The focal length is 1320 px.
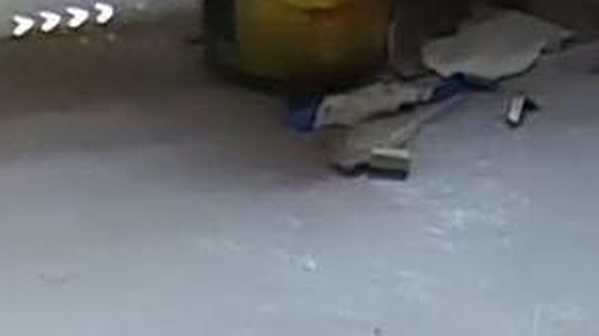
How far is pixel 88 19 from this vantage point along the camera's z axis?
6.723 feet

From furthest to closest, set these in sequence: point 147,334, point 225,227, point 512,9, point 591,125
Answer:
point 512,9 → point 591,125 → point 225,227 → point 147,334

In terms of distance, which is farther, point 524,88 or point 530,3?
point 530,3

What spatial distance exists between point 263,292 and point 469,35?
2.011 ft

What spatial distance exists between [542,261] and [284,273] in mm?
278

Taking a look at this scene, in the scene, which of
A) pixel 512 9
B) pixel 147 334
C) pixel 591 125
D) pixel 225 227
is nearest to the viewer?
pixel 147 334

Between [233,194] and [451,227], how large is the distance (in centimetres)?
26.3

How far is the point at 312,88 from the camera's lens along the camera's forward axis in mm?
1835

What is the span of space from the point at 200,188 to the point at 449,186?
0.297 meters

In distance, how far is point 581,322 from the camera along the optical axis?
1.340 metres

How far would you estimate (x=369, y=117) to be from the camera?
171.8cm

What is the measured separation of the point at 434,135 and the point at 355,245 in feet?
0.773

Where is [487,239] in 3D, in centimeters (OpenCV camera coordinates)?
(20.9, 7.9, 147.9)

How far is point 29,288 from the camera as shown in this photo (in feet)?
4.765

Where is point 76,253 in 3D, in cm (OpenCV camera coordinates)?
(-25.3, 9.7, 148.7)

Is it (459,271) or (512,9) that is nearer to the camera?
(459,271)

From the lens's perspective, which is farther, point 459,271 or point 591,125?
point 591,125

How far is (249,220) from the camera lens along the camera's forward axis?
60.27 inches

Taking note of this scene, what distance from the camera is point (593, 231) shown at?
145.2 centimetres

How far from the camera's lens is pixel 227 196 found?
5.180 feet

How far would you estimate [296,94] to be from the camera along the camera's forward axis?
1.817 meters

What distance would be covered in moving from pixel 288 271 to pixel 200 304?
0.109 m

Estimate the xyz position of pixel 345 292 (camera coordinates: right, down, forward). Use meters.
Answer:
(0.049, 0.133, 1.419)
